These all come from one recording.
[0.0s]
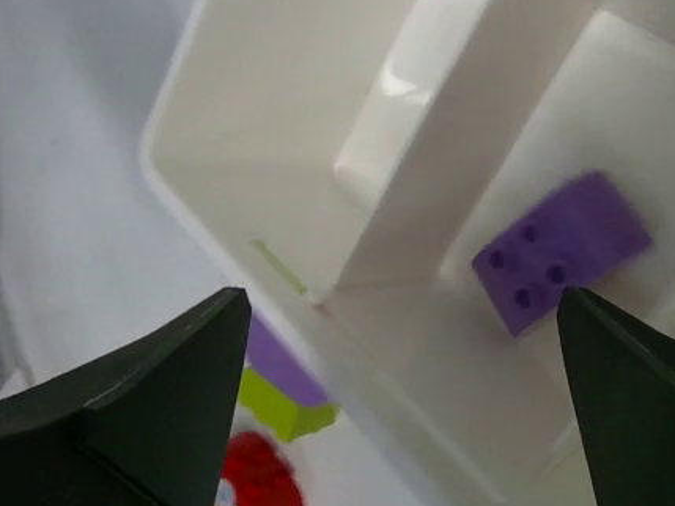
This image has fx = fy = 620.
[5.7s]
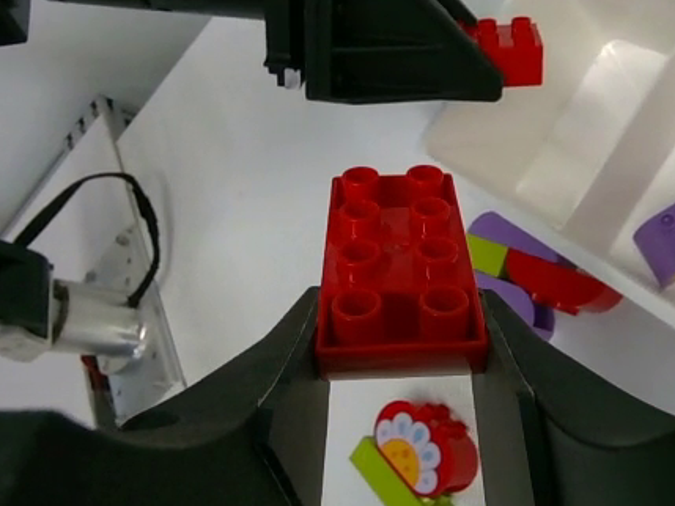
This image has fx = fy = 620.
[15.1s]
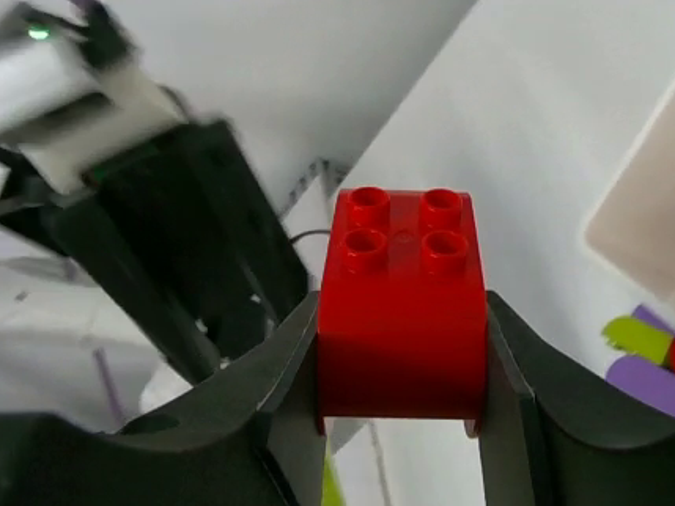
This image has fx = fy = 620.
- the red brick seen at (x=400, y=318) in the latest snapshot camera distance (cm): 11
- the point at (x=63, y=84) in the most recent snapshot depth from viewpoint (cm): 23
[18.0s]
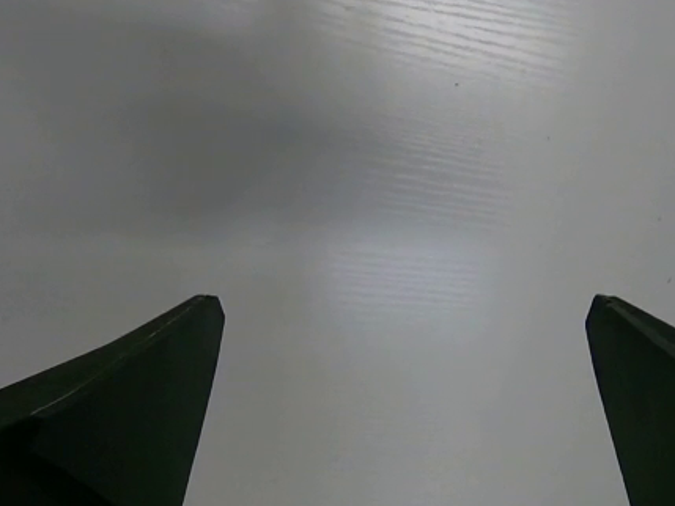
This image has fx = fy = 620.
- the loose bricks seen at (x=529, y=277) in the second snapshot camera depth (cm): 35
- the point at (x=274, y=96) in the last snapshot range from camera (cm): 28
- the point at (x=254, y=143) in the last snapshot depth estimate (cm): 28
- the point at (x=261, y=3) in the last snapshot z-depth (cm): 26
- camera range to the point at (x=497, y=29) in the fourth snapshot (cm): 27
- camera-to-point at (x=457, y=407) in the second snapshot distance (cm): 39
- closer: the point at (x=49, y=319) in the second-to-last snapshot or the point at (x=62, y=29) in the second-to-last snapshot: point at (x=62, y=29) in the second-to-last snapshot
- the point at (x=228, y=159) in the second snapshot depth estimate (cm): 62
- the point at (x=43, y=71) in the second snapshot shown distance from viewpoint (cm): 79
